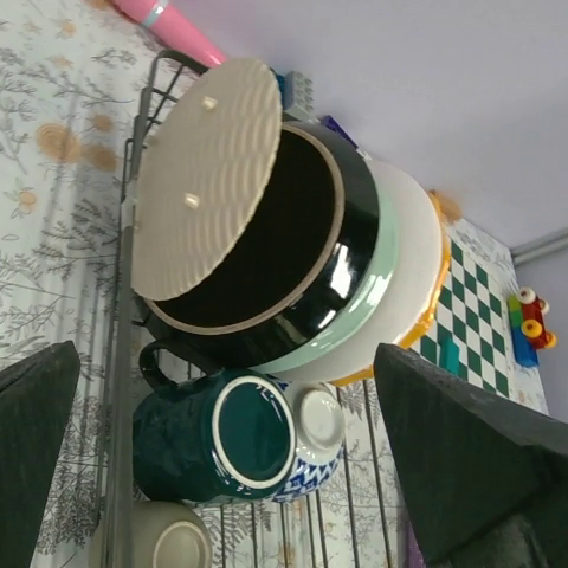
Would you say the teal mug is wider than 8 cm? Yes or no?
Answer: Yes
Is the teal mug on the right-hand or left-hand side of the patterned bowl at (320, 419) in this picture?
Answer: Left
